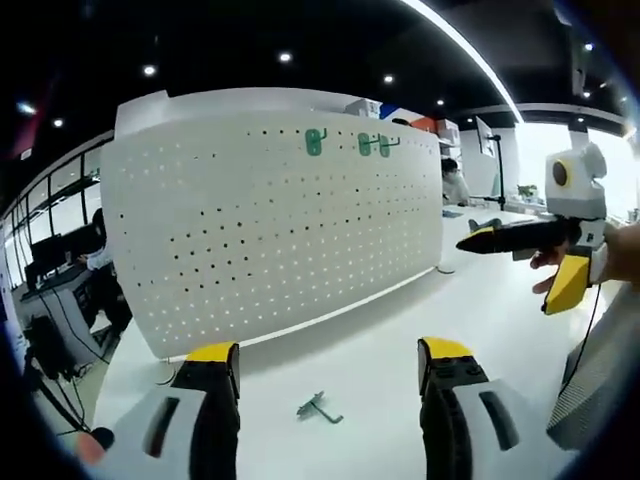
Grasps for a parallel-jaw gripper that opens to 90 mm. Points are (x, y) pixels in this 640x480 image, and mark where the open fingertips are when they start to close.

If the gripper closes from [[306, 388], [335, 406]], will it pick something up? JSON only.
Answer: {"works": true}

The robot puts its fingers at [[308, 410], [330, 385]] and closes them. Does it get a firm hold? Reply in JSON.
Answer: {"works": false, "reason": "finger_hits_object"}

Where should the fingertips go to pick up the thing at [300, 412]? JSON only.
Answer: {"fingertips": [[281, 406], [340, 404]]}

